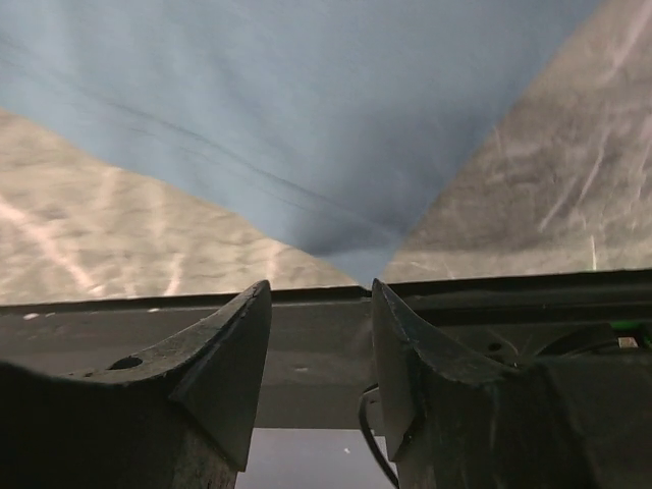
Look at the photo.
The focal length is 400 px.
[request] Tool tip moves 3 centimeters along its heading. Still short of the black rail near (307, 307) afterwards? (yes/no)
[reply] no
